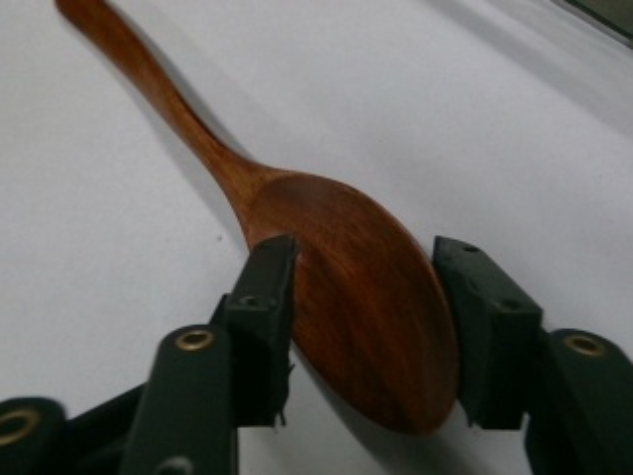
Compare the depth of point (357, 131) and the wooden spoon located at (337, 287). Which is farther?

point (357, 131)

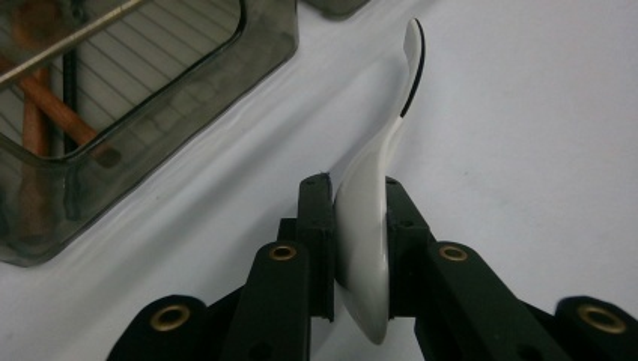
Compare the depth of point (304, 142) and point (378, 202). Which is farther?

point (304, 142)

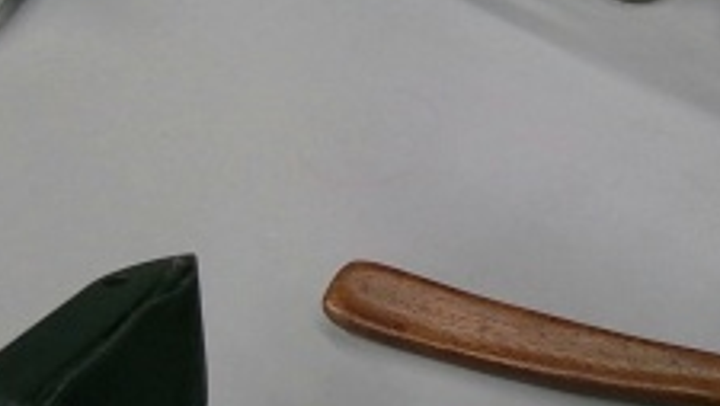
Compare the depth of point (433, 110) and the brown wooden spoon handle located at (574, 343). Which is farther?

point (433, 110)

